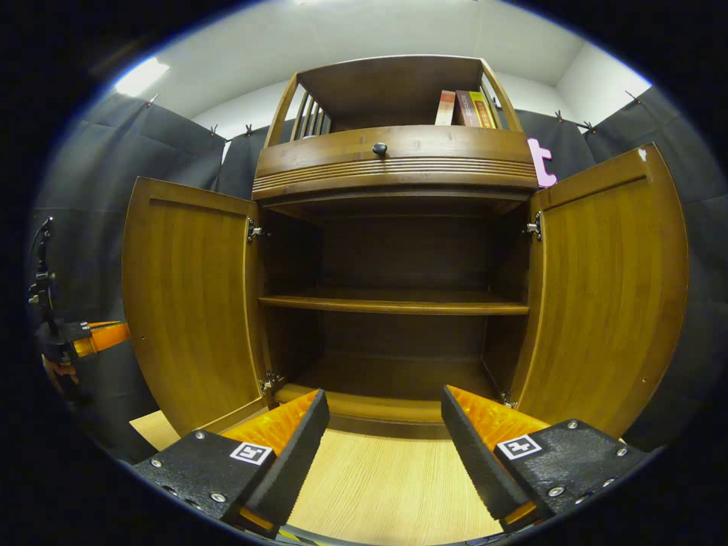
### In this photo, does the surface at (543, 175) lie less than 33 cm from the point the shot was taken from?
No

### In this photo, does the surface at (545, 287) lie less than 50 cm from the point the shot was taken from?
Yes

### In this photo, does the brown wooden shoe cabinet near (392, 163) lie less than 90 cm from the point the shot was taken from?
Yes

